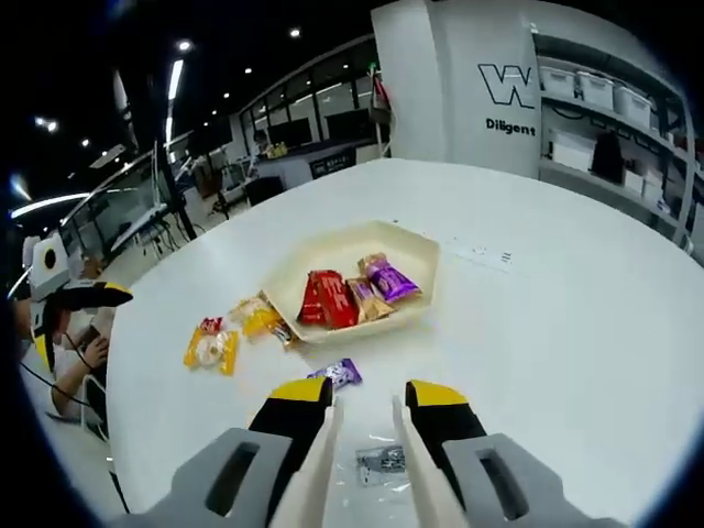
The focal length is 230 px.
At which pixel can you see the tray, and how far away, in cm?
(424, 255), 28.8 cm

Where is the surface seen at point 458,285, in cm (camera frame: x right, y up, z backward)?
(10.9, -1.2, -26.1)

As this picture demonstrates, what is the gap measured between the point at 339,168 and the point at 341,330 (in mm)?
2331

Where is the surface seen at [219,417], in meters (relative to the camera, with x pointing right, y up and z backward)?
(-0.138, -0.134, -0.156)

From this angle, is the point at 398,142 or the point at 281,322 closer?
the point at 281,322

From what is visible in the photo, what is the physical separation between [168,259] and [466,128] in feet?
8.681

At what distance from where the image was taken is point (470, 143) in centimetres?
201.5

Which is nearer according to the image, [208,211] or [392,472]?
[392,472]

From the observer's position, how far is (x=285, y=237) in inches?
17.22

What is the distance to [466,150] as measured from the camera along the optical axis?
2.076 meters

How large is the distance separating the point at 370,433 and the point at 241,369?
0.146 meters

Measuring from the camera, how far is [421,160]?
2.257 meters

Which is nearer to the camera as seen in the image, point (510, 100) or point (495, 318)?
point (495, 318)

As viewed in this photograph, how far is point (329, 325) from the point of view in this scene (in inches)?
8.45

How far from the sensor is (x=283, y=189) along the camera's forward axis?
7.820ft

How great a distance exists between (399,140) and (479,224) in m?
2.358

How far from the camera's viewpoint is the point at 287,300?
27.1cm

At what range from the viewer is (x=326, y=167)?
2.109 meters
